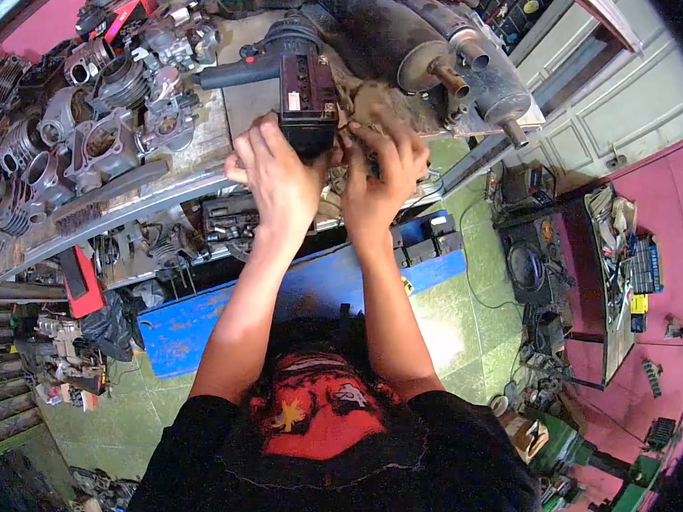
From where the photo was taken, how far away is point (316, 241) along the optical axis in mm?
923

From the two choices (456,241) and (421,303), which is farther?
(421,303)

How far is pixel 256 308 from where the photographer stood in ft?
1.070

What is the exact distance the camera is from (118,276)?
0.813 m

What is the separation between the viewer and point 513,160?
1.516 metres

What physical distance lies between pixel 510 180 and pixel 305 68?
1.746 metres

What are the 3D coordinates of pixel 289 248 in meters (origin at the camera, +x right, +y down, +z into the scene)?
(-0.062, -0.009, 0.336)

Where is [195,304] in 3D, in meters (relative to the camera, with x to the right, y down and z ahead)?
(-0.493, 0.168, 0.863)

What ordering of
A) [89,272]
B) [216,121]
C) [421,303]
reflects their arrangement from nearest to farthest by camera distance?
[216,121]
[89,272]
[421,303]

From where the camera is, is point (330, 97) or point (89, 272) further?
point (89, 272)

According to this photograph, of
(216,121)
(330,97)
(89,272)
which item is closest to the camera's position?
(330,97)

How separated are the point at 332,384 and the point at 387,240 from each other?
0.615ft

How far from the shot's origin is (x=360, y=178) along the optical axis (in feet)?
0.965

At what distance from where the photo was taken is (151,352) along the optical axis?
0.828 meters

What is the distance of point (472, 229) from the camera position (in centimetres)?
158.1

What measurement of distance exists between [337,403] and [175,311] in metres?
0.822

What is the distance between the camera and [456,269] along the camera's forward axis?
104.0 centimetres

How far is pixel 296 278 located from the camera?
953mm

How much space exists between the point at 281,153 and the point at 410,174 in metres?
0.142

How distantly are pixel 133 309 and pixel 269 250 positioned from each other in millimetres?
1188

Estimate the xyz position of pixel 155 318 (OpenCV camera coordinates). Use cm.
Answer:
(-66.7, 23.5, 85.0)

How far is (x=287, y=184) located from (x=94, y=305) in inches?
38.79
